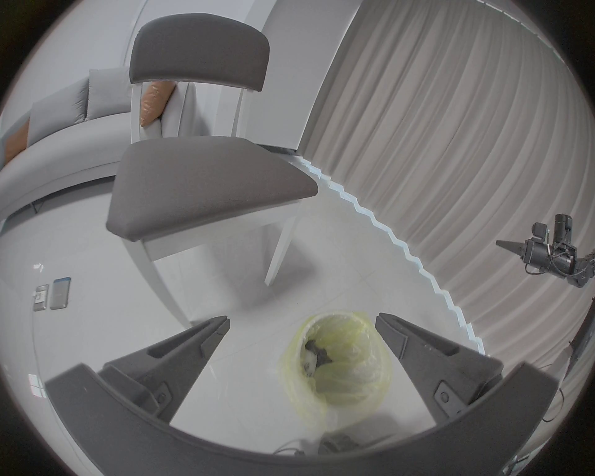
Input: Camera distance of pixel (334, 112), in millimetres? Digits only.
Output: 1467
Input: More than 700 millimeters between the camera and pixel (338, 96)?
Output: Yes.
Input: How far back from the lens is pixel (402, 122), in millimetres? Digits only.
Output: 1041
